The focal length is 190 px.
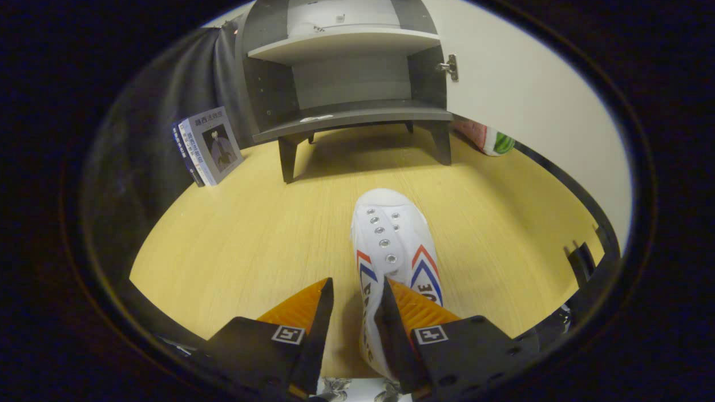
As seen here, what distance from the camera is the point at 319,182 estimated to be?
1.103ft

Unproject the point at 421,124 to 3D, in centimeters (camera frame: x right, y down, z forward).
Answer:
(12.4, -17.6, 32.5)

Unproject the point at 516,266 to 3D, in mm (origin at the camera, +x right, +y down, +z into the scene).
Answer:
(183, 84, 144)

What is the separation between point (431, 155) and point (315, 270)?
0.341 meters

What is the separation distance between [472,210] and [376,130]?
17.64 inches

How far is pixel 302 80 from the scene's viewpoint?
0.421 meters

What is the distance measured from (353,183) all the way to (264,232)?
0.171 metres

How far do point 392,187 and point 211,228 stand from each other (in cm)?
34.5

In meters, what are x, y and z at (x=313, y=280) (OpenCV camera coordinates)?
(-0.047, 0.096, 0.178)

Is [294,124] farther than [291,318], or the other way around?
[294,124]

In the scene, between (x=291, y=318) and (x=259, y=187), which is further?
(x=259, y=187)

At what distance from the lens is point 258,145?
0.684m

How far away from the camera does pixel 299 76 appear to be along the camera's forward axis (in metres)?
0.408

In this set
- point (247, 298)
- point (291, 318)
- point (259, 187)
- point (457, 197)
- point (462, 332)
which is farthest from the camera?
point (259, 187)

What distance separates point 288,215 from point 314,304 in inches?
7.76

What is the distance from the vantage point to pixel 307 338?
61 millimetres

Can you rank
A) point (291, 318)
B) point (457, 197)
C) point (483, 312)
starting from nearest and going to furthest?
point (291, 318) → point (483, 312) → point (457, 197)

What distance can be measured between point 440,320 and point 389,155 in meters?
0.370

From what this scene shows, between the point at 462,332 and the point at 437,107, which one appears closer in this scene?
the point at 462,332

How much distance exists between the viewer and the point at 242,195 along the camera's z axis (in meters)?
0.346

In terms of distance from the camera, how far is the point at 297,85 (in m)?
0.429

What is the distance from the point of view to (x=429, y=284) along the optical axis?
12.9 centimetres

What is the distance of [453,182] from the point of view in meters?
0.287
